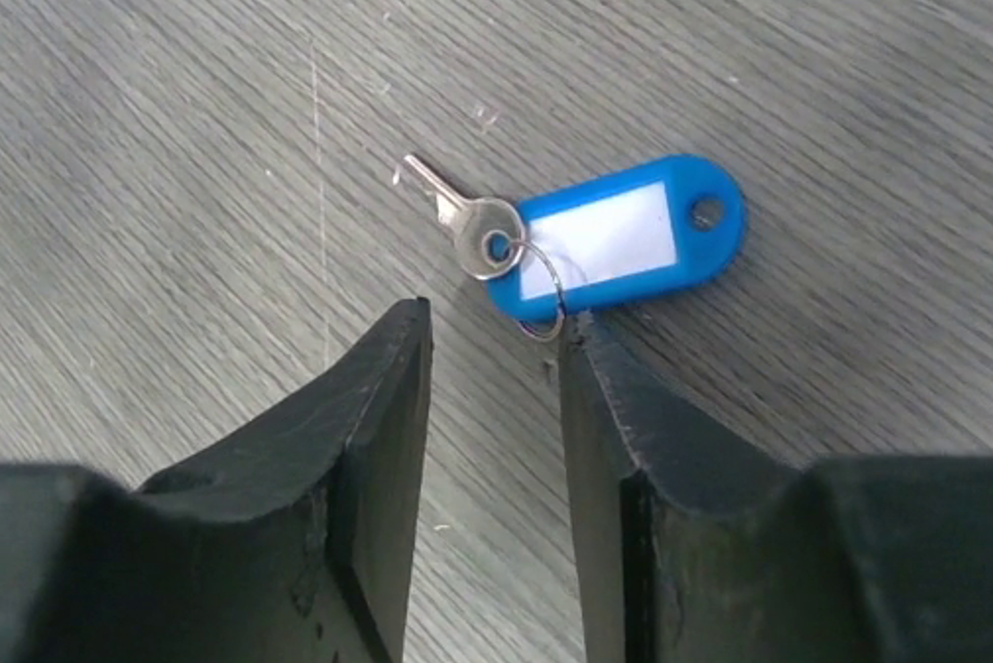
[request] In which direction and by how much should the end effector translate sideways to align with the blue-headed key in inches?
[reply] 0.9 to the right
